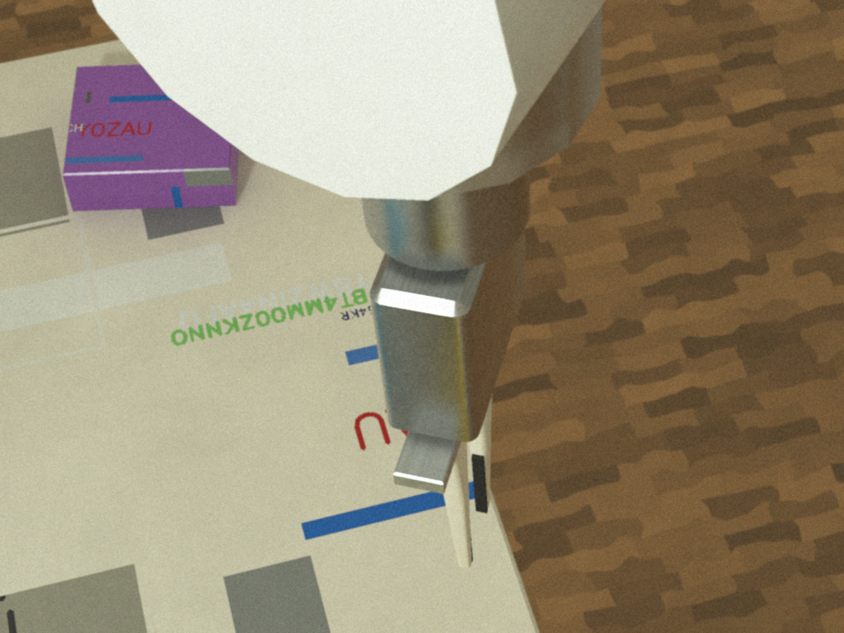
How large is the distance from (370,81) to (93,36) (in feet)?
6.596

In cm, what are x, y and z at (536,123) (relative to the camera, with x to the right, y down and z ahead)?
(2.7, -4.5, 39.0)

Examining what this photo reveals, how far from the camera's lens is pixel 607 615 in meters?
1.753

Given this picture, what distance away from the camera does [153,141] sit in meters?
0.856

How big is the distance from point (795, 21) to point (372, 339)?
159.9cm

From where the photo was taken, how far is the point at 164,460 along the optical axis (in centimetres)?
77.7

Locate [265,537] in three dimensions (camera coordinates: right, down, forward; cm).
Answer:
(-7.0, 9.9, 75.2)

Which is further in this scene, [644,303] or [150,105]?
[644,303]

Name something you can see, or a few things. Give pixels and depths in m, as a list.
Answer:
- box (141,147): 0.853 m

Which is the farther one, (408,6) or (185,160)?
(185,160)

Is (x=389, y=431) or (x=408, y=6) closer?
(x=408, y=6)

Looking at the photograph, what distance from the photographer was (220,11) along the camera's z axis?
0.350 meters

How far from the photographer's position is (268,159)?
38.2 centimetres

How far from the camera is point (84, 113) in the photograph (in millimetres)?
868

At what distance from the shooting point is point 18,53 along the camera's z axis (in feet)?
7.417

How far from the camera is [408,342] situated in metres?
0.458

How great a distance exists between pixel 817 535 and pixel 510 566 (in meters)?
1.137

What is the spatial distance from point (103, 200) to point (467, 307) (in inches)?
17.90
